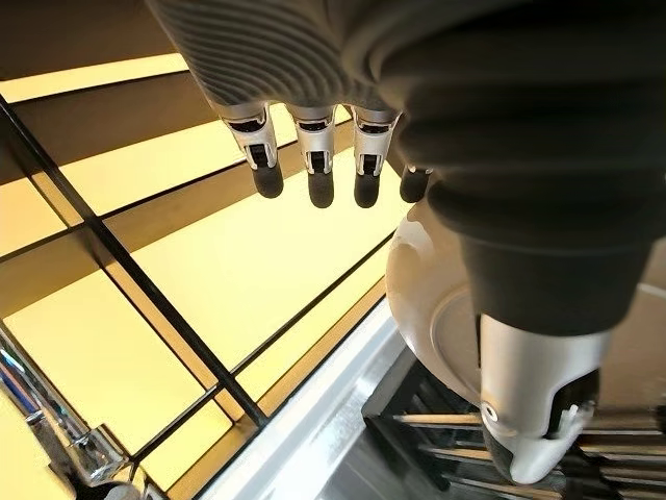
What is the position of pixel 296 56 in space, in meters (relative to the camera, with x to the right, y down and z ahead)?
(-0.010, -0.047, 0.073)

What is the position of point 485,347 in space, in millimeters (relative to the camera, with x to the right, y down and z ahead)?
(34, 18, 76)

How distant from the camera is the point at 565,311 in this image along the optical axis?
0.199ft

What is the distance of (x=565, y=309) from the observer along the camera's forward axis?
6.0 cm

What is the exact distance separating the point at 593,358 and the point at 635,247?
0.025 meters

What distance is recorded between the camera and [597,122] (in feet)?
0.154

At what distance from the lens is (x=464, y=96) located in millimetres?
52

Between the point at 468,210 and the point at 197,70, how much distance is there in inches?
3.02

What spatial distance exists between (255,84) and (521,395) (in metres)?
0.100

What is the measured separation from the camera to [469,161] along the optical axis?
0.057 meters

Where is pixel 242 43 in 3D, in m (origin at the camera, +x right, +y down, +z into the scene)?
(-0.021, -0.049, 0.072)

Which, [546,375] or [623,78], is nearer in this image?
[623,78]

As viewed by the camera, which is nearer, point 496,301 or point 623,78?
point 623,78

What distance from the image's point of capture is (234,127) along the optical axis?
12.2cm

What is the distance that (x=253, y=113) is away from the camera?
0.108m

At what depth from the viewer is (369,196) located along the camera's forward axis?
168 millimetres

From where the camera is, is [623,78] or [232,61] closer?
[623,78]

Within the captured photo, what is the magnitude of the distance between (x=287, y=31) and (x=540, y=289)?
70 mm

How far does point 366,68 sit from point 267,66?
0.092 feet

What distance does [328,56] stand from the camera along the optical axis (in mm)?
71

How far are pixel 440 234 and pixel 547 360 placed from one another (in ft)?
0.297
